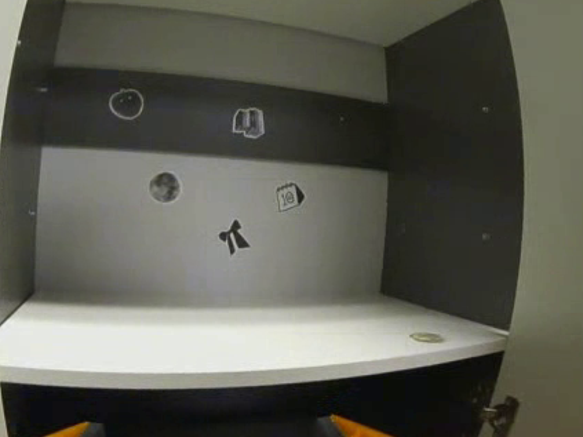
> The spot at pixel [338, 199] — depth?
62.5 centimeters
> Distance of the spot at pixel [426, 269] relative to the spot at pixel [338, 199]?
16.7 centimeters
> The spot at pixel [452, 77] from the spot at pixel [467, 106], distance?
5.6 centimeters
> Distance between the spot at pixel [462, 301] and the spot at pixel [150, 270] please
38.7 centimeters
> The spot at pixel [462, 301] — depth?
48.9 centimeters
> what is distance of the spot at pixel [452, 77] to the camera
52.0 centimeters
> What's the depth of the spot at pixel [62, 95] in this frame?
48.6 centimeters
